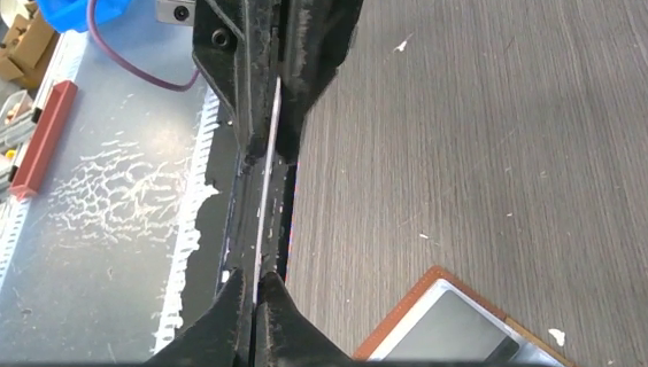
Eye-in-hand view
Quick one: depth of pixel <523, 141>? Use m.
Somewhere near 0.362 metres.
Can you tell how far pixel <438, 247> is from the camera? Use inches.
I'd say 13.9 inches.
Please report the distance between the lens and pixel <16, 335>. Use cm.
Estimated at 55.4 centimetres.
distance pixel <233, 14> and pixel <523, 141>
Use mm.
roughly 255 millimetres
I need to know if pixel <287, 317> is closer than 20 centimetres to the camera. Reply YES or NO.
YES
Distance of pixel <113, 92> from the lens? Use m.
0.717 metres, roughly.
